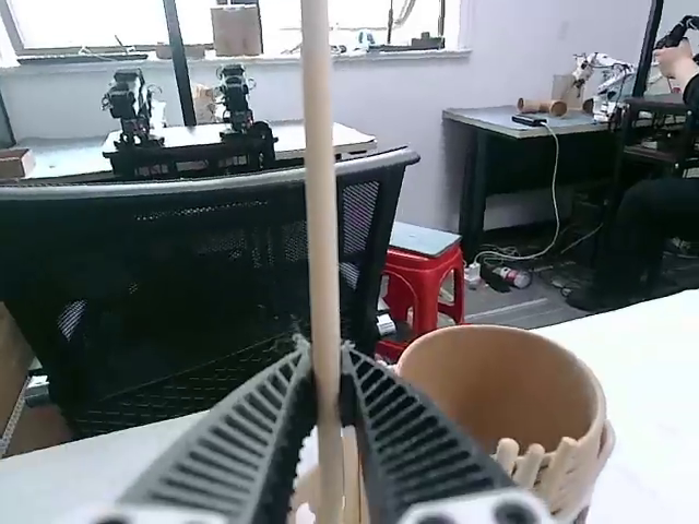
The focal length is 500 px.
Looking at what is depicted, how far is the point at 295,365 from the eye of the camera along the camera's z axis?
116 mm

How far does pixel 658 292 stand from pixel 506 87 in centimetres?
86.1

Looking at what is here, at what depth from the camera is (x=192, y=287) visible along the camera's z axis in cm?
49.7

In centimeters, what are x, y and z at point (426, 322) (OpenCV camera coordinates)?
(20.1, 15.2, 113.7)

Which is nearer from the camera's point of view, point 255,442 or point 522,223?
point 255,442

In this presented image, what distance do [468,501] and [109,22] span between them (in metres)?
1.689

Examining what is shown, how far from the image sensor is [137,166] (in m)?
0.961

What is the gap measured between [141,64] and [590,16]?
1.539 m

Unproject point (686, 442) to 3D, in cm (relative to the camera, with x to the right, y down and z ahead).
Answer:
(24.8, 13.3, 35.2)

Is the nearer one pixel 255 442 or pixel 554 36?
pixel 255 442

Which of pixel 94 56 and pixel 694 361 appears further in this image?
pixel 94 56

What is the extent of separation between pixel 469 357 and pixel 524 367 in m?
0.022

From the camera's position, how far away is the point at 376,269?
1.851 ft

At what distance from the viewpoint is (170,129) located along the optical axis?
1.081 metres

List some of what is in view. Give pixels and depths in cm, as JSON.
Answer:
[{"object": "cup", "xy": [497, 394], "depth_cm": 20.6}]

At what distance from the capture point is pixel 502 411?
20.6 cm

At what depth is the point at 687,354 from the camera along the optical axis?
1.417 ft

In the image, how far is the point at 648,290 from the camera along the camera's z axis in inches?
56.37
